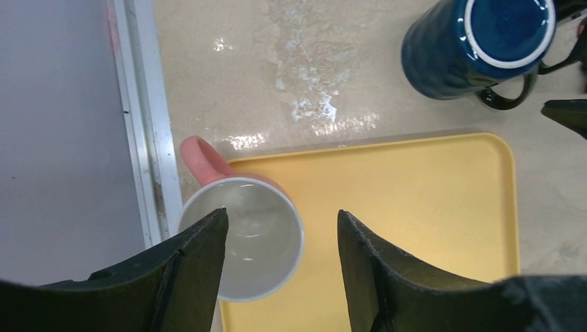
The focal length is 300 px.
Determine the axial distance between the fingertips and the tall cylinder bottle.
Not visible

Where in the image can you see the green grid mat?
Can't see any green grid mat

